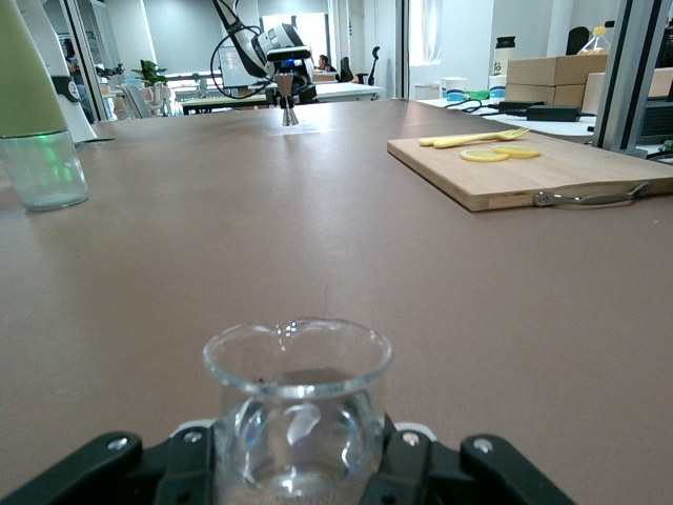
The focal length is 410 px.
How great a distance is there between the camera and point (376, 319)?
0.742 feet

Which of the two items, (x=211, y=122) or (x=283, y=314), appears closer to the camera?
(x=283, y=314)

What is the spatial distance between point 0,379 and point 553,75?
1170 millimetres

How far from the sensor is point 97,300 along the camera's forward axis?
264mm

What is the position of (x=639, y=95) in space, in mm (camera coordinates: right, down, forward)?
(385, -203, 516)

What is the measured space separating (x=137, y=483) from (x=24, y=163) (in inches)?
19.10

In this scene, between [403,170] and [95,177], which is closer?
[403,170]

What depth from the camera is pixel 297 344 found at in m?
0.17

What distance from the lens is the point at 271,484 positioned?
10.4 centimetres

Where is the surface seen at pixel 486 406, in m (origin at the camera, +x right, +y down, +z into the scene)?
(0.060, 0.062, 0.164)

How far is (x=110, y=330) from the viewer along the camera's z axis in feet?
0.76

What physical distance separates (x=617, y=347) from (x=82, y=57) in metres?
1.78

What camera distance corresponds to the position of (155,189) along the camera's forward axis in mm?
524

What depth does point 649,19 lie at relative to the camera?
1.579 ft

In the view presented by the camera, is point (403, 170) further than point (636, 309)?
Yes

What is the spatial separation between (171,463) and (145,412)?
0.08 m

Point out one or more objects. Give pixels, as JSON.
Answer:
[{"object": "clear glass tumbler", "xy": [298, 408]}]

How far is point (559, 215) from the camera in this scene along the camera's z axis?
35.8 centimetres
